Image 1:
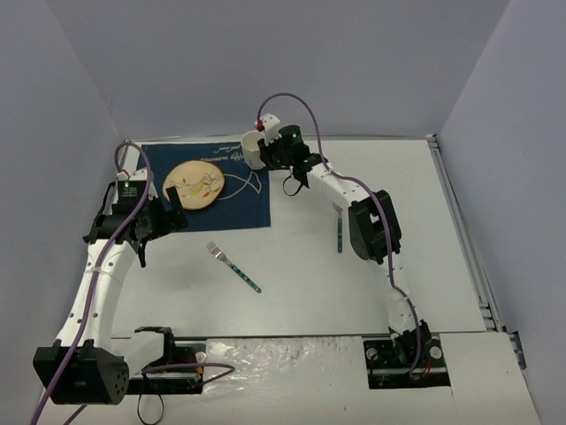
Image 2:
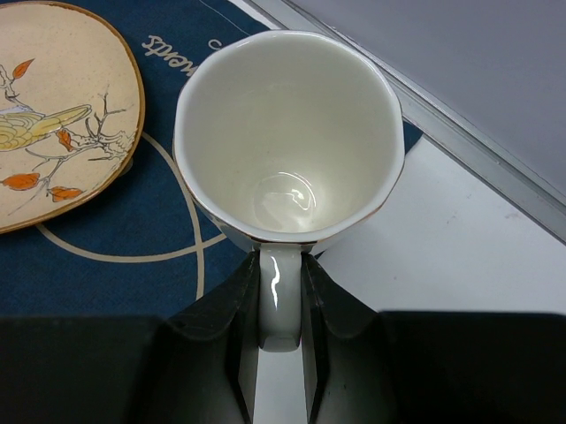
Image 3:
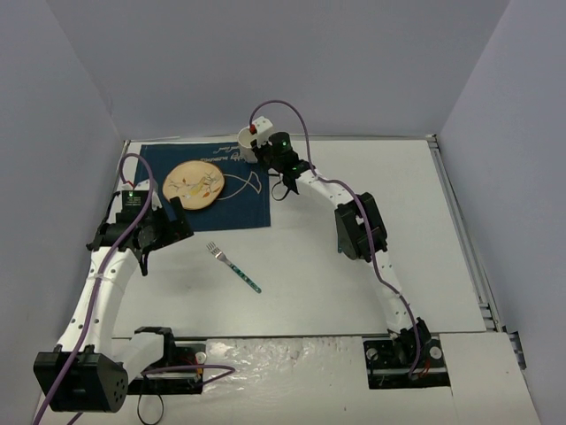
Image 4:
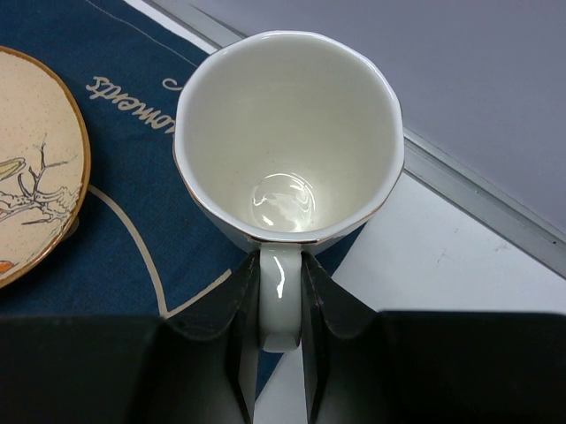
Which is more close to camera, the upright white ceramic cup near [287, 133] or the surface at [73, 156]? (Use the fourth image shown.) The upright white ceramic cup near [287, 133] is closer.
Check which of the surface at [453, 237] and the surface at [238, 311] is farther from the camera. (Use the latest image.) My answer is the surface at [453, 237].
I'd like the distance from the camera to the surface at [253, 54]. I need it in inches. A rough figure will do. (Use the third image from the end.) I'd estimate 5 inches.
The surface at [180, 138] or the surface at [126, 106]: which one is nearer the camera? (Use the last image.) It's the surface at [180, 138].
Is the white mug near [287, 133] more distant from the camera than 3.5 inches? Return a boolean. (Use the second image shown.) True
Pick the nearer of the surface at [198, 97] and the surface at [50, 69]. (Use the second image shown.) That would be the surface at [198, 97].
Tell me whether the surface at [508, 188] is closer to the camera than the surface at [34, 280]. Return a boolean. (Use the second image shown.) False
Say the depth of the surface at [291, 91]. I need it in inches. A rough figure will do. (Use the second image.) Looks like 6 inches.
